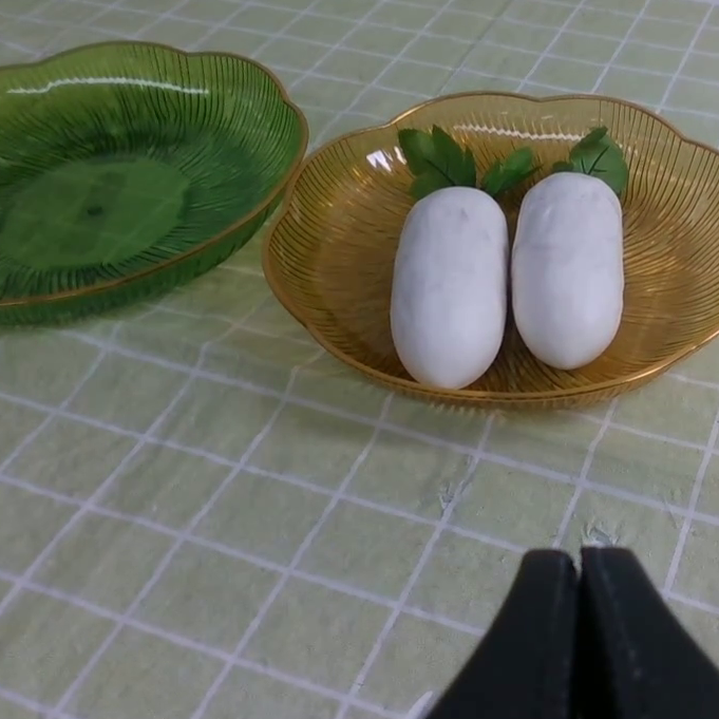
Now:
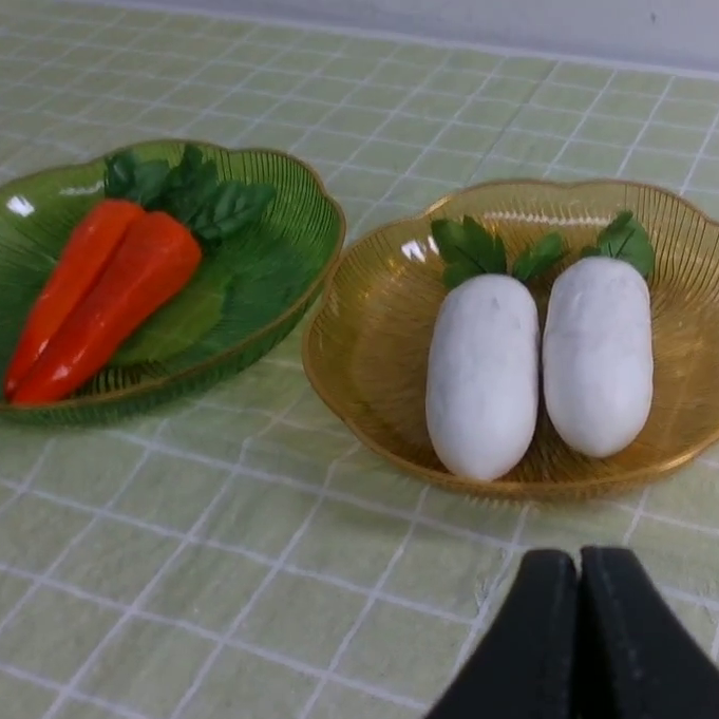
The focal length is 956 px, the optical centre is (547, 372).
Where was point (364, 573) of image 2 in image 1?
[327, 476]
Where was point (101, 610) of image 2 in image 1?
[56, 506]
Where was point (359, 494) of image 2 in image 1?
[322, 400]
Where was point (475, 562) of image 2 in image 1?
[440, 467]
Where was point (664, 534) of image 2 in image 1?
[631, 444]
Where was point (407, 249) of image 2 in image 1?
[372, 159]
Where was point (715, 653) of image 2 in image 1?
[679, 558]
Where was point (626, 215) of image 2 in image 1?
[600, 132]
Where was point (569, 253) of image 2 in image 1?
[541, 168]
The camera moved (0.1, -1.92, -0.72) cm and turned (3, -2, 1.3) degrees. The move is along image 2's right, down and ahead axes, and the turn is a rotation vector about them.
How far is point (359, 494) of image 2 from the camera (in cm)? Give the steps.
Match in image 1: (322, 400)
Lens distortion: small
Without the rotation = (322, 400) rotated by (-3, 2, -1.3) degrees = (358, 455)
Parallax in y = 455 - 494 = -39 px
Pixels from centre = 455 - 372 = 83 px
Depth = (focal length * move down - pixels from centre * move ahead) / parallax = (956 * (-1.92) - 83 * (-0.72)) / (-39) = (-1835.52 - (-59.76)) / (-39) = -1775.76 / (-39) = 45.5 cm
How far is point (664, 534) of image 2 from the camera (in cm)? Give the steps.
Match in image 1: (631, 444)
Lens distortion: small
Without the rotation = (631, 444) rotated by (-3, 2, -1.3) degrees = (667, 493)
Parallax in y = 493 - 534 = -41 px
Pixels from centre = 493 - 372 = 121 px
Depth = (focal length * move down - pixels from centre * move ahead) / parallax = (956 * (-1.92) - 121 * (-0.72)) / (-41) = (-1835.52 - (-87.12)) / (-41) = -1748.4 / (-41) = 42.6 cm
